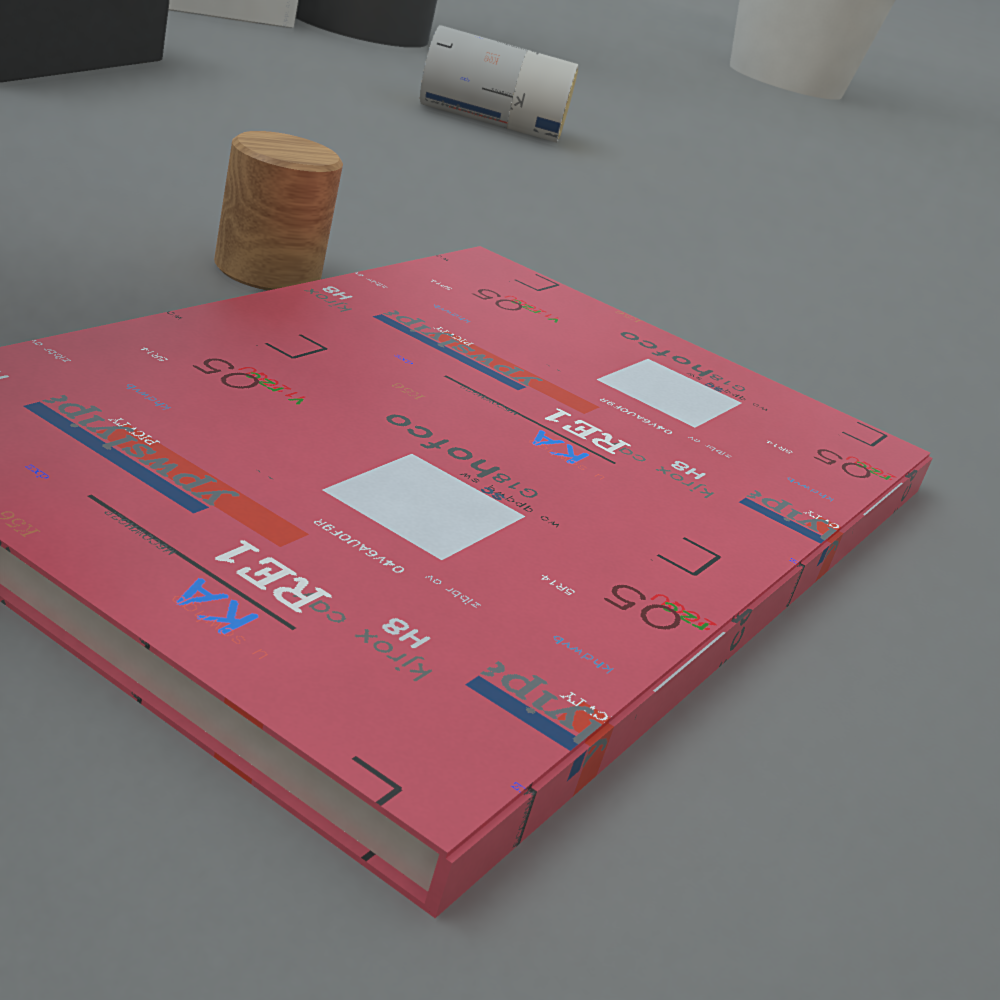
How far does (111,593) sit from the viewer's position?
0.192 meters

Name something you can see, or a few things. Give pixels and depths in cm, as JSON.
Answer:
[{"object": "battery", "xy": [497, 83], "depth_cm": 54.7}]

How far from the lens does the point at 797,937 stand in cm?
18.0

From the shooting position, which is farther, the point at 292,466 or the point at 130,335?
the point at 130,335

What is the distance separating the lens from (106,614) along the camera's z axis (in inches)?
7.37

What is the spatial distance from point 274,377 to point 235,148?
3.41 inches

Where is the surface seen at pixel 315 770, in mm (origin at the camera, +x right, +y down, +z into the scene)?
(-24, 36, 175)

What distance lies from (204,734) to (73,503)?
0.049 meters

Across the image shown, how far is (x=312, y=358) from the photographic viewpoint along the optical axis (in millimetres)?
282

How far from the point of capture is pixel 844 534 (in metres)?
0.274

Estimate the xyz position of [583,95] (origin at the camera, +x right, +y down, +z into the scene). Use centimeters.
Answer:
(4.3, -20.7, 67.9)

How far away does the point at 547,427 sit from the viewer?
0.920 feet

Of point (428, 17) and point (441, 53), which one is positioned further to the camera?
point (428, 17)

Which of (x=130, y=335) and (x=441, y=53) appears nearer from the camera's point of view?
(x=130, y=335)

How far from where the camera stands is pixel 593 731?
0.191m

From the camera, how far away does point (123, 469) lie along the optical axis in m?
0.223

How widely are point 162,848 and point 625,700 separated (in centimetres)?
7.1
